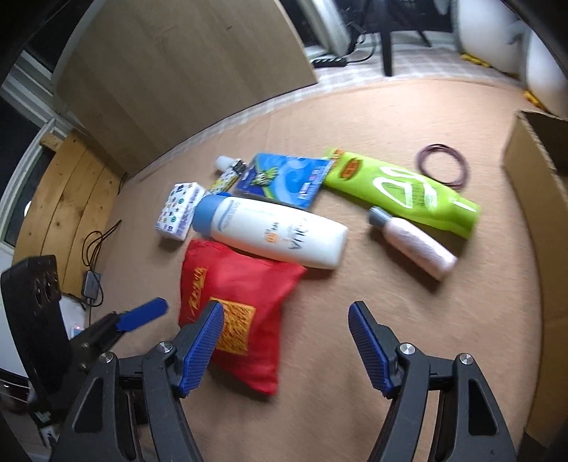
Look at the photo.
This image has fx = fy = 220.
> Which has the lower depth value, the spot at pixel column 147, row 135 or the spot at pixel column 446, row 333?
The spot at pixel column 446, row 333
> Which lies at a shorter distance from the camera: the spot at pixel column 363, row 326 or the spot at pixel column 441, row 343?
The spot at pixel column 363, row 326
> Would you say the spot at pixel column 112, row 298 is behind the spot at pixel column 357, row 286, depth-wise, from the camera's view? Return a boolean.
True
